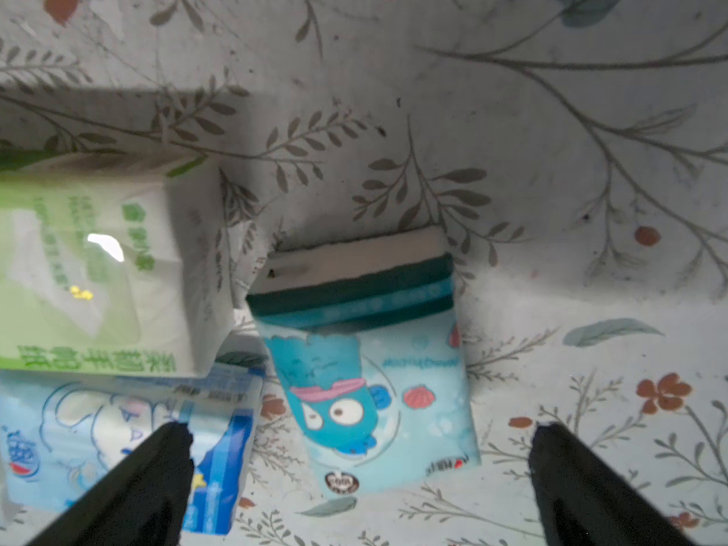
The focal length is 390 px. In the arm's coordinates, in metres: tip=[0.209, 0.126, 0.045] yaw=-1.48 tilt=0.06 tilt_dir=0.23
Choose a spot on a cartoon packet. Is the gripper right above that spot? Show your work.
Cartoon packet: at (369, 385)
Going straight down, the gripper lands at: (369, 400)
Offset right in the picture ≈ 0.000 m
Offset up in the picture ≈ 0.004 m
Picture right, in the arm's axes = (cos(yaw), sin(yaw)) = (cos(-1.48), sin(-1.48)) = (0.091, -0.996)
Picture up, in the arm's axes = (-sin(yaw), cos(yaw)) = (0.996, 0.091)
Move = offset right * picture right + offset up * picture up = 0.000 * (0.091, -0.996) + 0.004 * (0.996, 0.091) = (0.004, 0.000) m
Target = tip + move = (0.209, 0.126) + (0.004, 0.000) = (0.213, 0.126) m
Length of the move = sqrt(0.004^2 + 0.000^2) = 0.004 m
Lined up (within 0.02 m)? 0.004 < 0.02, so yes
